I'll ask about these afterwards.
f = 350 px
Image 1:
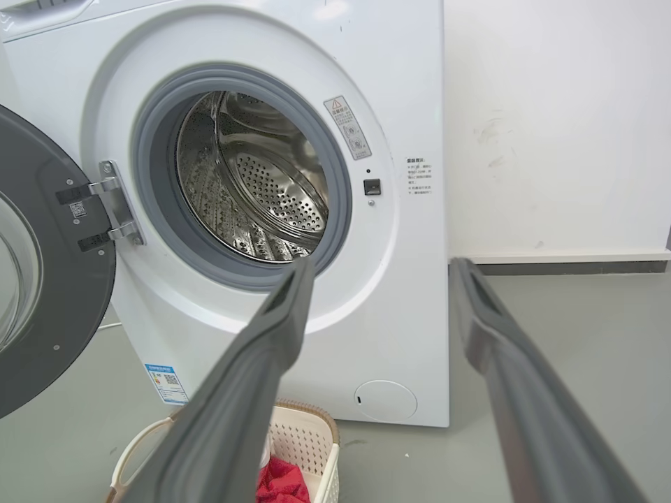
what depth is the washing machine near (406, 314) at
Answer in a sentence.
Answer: From the lens, the washing machine near (406, 314) is about 0.518 metres away.
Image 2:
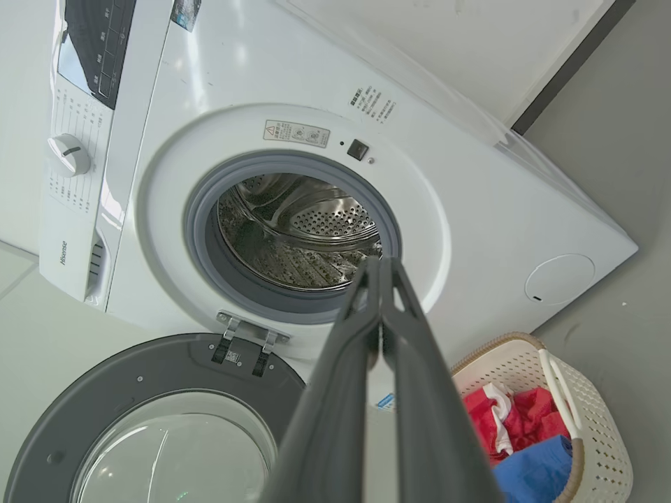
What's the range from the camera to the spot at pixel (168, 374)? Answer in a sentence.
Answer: The camera is separated from the spot at pixel (168, 374) by 0.600 metres.
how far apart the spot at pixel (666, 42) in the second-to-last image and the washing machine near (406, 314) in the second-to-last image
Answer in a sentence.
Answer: The Euclidean distance from the spot at pixel (666, 42) in the second-to-last image to the washing machine near (406, 314) in the second-to-last image measures 0.914 metres.
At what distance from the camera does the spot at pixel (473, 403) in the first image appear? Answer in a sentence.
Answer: The spot at pixel (473, 403) in the first image is at a depth of 0.678 metres.
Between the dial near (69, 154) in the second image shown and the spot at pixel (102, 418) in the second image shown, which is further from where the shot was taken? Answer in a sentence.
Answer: For the spot at pixel (102, 418) in the second image shown versus the dial near (69, 154) in the second image shown, the deeper object is the spot at pixel (102, 418) in the second image shown.
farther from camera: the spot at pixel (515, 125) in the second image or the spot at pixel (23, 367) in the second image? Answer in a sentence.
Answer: In terms of distance to the camera, between the spot at pixel (515, 125) in the second image and the spot at pixel (23, 367) in the second image the larger belongs to the spot at pixel (23, 367) in the second image.
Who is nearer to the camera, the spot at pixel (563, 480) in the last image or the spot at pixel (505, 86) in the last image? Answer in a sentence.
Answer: In the depth comparison of the spot at pixel (563, 480) in the last image and the spot at pixel (505, 86) in the last image, the closer one is the spot at pixel (563, 480) in the last image.
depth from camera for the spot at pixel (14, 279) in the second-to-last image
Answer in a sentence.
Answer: In camera coordinates, the spot at pixel (14, 279) in the second-to-last image has a depth of 0.495 metres.
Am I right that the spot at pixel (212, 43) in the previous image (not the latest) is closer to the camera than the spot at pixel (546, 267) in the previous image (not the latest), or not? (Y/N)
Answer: Y
